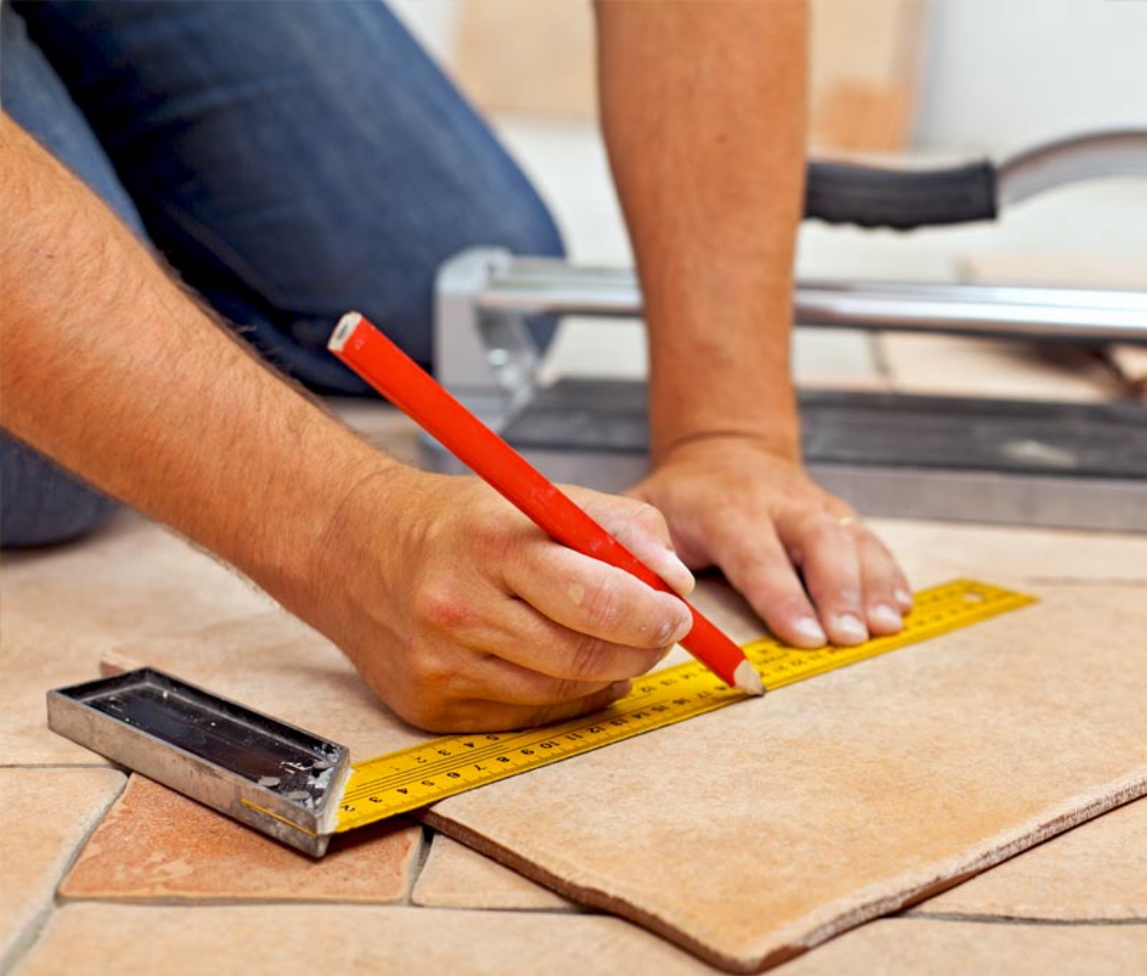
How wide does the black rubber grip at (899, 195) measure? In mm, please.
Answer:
32 millimeters
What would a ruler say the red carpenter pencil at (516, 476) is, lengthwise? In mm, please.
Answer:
173 millimeters
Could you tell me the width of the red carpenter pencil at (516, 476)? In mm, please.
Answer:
12 millimeters
